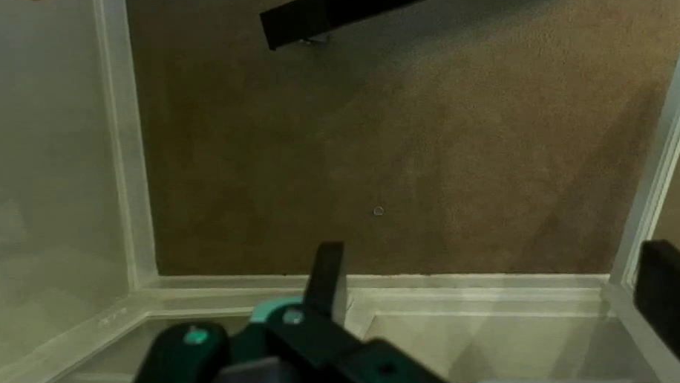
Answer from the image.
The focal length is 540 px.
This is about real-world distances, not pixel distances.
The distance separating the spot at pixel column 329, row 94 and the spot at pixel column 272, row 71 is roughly 14cm.
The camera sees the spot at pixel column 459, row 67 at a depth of 109cm.
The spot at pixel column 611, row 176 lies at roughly 105cm from the camera.
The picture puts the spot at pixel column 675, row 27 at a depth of 97cm.
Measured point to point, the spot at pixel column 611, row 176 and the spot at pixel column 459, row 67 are 38cm apart.
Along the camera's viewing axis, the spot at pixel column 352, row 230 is 121cm out.
